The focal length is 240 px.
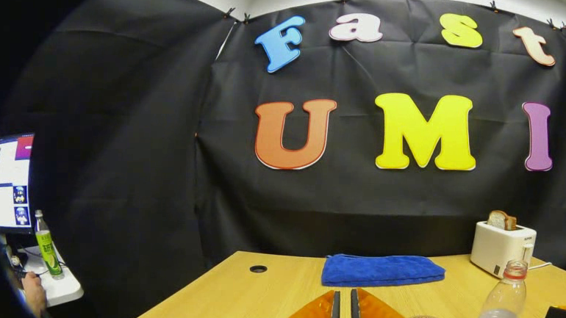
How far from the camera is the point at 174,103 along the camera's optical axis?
0.857 m

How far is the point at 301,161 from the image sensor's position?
0.777m

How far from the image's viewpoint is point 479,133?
0.566 m

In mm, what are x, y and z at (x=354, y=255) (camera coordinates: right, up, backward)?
(218, -351, -662)

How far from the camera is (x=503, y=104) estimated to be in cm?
54.0

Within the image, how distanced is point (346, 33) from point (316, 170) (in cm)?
67.4

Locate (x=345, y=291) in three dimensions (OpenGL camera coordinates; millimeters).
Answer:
(128, -349, -449)

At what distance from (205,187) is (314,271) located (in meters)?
0.547

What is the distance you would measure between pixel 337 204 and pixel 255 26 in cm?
108.9

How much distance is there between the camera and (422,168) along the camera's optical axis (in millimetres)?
625

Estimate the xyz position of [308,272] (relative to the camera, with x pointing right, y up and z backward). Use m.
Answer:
(0.056, -0.355, -0.578)

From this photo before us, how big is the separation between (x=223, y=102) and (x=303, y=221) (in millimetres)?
632

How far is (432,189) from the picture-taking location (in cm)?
59.5

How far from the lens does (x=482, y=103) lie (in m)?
0.576

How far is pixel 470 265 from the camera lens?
455 millimetres

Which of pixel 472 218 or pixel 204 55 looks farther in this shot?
pixel 204 55

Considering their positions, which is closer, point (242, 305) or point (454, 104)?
point (242, 305)

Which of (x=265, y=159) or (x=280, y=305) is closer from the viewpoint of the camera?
(x=280, y=305)

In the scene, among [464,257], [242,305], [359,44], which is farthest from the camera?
[359,44]

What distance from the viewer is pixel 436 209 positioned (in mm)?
575

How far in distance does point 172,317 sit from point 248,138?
0.698 metres

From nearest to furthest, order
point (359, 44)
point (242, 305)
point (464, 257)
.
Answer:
point (242, 305)
point (464, 257)
point (359, 44)

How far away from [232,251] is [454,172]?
0.848 metres
